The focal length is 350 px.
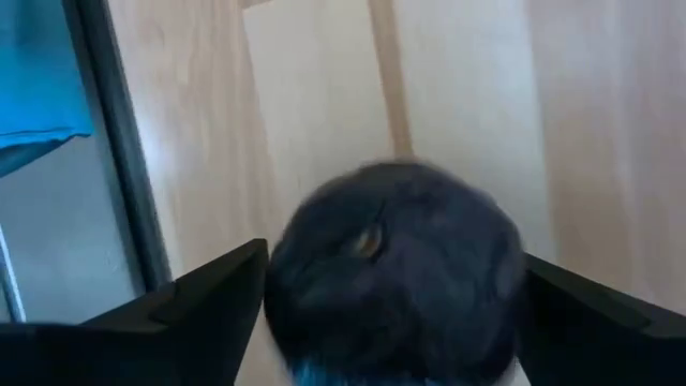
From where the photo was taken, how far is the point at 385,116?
0.11 m

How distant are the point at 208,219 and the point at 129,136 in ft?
0.15

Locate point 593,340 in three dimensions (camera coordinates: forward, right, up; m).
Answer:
(0.065, 0.047, -0.028)

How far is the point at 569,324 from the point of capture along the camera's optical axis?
2.81 inches

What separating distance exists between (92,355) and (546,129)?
4.45 inches

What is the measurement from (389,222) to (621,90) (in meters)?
0.08

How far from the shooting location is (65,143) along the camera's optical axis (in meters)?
0.14

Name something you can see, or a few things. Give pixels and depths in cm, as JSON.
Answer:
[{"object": "dark purple fruit", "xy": [391, 267], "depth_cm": 7.1}]

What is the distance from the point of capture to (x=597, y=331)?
0.07m

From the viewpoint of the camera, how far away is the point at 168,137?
12.8 cm

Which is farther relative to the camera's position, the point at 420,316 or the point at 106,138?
the point at 106,138

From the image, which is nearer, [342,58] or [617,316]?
[617,316]

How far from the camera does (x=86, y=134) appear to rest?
0.14 meters

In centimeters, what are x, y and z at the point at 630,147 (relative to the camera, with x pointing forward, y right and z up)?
(9.6, 8.0, 1.3)

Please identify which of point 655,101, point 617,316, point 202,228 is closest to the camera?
point 617,316

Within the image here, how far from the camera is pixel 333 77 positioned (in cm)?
11.2

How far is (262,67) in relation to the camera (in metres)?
0.12

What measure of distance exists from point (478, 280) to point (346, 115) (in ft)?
0.22
